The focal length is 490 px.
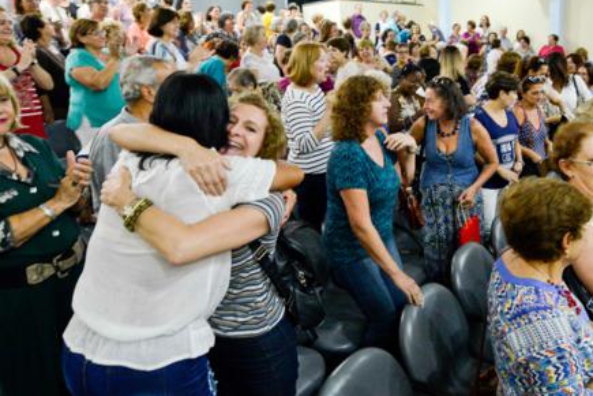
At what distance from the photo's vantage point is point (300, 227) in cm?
250

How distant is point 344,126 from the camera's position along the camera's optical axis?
2.01 m

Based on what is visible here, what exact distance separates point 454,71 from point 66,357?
14.1 feet

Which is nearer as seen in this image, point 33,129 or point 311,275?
point 311,275

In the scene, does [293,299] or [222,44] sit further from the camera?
[222,44]

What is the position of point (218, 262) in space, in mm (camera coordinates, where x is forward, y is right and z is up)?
(1218, -163, -143)

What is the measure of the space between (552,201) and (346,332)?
1483 mm

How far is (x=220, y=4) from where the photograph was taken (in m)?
14.5

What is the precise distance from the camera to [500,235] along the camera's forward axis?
2.55 m

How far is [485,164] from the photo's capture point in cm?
284

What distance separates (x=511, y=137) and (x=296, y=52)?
4.72ft

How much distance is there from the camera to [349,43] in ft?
15.6

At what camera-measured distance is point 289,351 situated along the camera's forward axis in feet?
5.05

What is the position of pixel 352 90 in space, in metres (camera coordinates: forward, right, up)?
(2.00, 0.24, 0.45)

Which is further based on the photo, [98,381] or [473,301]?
[473,301]

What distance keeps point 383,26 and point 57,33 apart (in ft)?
21.5

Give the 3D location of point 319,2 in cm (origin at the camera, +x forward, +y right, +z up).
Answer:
(1163, 60, 471)

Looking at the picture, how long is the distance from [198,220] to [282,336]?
1.77 ft

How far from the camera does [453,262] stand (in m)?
2.27

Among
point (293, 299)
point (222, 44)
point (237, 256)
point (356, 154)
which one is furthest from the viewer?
point (222, 44)

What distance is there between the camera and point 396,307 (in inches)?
84.8

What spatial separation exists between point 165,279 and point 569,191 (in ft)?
3.14

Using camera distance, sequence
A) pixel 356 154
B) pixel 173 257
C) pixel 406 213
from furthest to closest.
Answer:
pixel 406 213 > pixel 356 154 > pixel 173 257
